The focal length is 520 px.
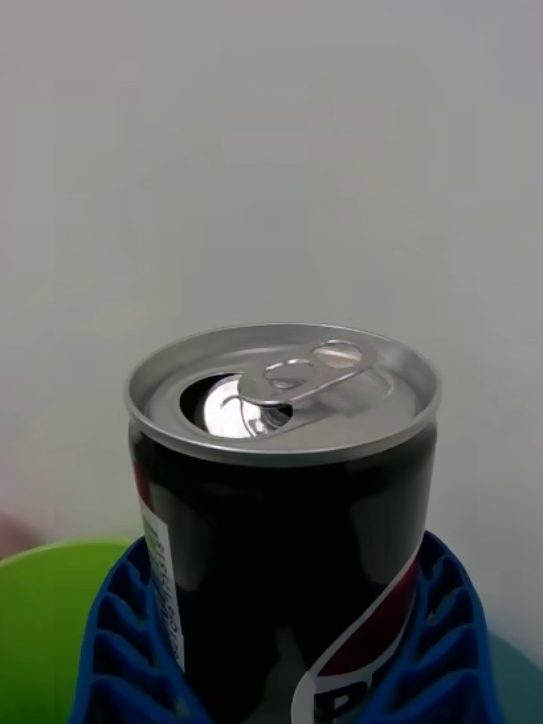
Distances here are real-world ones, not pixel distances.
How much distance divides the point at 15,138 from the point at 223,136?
4.94 inches

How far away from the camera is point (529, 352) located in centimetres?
20.0

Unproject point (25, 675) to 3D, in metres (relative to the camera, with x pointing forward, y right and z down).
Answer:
(0.310, -0.147, 0.188)

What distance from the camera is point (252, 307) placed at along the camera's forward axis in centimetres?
24.1

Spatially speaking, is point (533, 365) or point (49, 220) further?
point (49, 220)

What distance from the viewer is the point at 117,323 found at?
28.1cm

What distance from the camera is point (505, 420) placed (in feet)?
0.686

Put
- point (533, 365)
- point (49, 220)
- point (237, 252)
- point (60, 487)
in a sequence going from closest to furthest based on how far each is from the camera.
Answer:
point (533, 365) → point (237, 252) → point (49, 220) → point (60, 487)

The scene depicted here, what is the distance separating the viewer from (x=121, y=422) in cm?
30.7

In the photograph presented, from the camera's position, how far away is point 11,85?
0.860 ft

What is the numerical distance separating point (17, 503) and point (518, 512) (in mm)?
341

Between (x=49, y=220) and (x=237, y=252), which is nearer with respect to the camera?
(x=237, y=252)

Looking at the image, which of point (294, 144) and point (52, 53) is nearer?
point (294, 144)

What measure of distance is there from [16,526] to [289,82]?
36.4 cm

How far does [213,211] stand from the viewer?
23.3 cm

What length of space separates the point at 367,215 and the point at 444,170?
33 millimetres

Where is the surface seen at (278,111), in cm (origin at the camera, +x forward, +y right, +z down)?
(21.0, 0.3, -10.1)

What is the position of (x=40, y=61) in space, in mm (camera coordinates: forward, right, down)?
(250, -111, -145)

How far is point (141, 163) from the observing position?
0.242 meters

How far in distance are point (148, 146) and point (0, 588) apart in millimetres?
264

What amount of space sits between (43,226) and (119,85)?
0.295 feet

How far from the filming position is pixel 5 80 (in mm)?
262

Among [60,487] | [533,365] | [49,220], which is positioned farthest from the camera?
[60,487]
